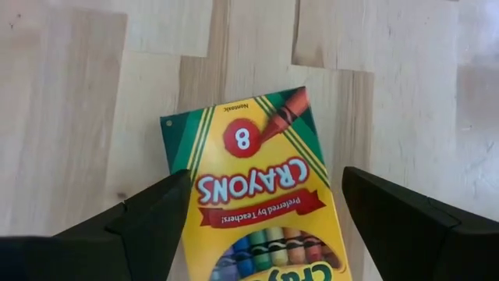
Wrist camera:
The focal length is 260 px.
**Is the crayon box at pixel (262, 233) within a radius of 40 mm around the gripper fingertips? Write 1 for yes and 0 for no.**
1

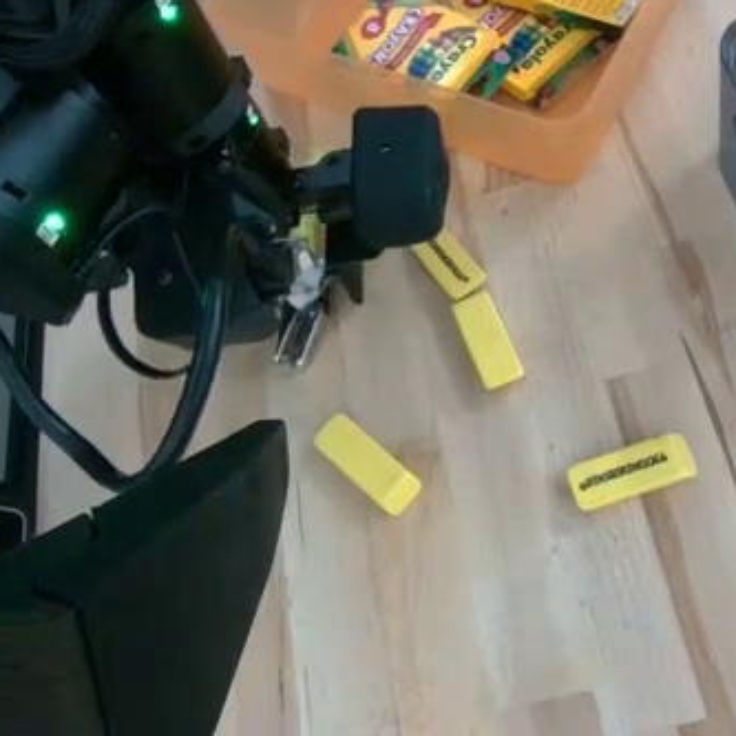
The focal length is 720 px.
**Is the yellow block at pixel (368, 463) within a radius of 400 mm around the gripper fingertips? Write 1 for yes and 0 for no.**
1

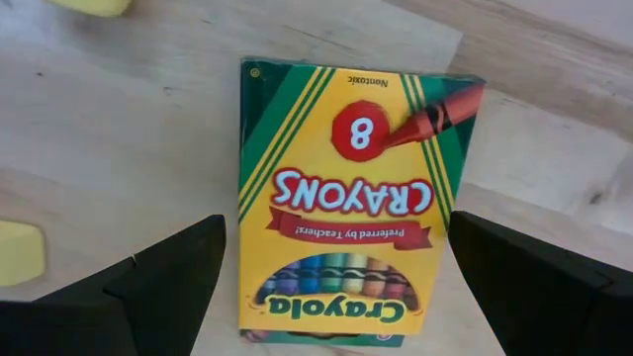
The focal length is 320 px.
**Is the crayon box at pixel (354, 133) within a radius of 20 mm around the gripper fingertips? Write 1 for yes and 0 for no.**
0

